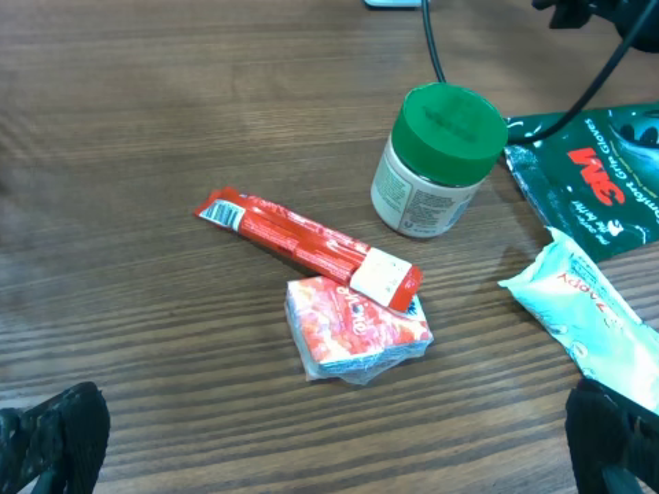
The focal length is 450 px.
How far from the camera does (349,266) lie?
253mm

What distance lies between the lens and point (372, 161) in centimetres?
35.0

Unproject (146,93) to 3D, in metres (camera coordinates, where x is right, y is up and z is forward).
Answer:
(-0.144, 0.120, 0.351)

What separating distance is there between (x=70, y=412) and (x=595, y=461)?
9.7 cm

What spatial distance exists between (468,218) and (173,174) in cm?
21.7

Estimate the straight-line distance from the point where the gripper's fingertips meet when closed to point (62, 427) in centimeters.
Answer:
5.1

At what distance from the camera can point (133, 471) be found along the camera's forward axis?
0.700 ft

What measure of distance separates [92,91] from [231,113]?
4.16 inches

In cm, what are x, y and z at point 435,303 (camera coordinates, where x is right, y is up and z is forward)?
(6.9, -3.7, 28.9)

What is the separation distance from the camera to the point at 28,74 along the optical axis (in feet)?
1.126

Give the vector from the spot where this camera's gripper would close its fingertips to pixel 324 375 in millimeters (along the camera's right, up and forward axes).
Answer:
(-4, -34, 139)

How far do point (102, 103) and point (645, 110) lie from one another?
47.7cm

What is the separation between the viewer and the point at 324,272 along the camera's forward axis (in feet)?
0.843

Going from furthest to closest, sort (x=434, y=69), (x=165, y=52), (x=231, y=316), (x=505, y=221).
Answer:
1. (x=434, y=69)
2. (x=165, y=52)
3. (x=505, y=221)
4. (x=231, y=316)

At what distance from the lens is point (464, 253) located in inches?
12.40

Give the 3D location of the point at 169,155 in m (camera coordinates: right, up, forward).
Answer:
(-0.114, 0.065, 0.321)

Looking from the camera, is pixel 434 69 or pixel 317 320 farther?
pixel 434 69

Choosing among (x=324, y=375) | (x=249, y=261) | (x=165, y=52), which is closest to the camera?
(x=324, y=375)

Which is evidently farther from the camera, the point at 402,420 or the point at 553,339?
the point at 553,339

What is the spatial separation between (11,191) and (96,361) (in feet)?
0.437

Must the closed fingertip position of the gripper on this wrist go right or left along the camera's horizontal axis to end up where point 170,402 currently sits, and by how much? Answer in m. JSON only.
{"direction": "left", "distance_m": 0.084}

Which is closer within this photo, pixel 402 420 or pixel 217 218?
pixel 402 420

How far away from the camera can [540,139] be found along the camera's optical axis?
0.371 meters

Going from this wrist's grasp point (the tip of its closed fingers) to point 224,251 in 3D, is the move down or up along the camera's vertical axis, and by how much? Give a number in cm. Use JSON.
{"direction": "up", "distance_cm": 3.1}

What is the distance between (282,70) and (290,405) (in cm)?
28.6

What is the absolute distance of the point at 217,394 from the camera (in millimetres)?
238

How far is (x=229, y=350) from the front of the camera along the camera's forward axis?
0.252 meters
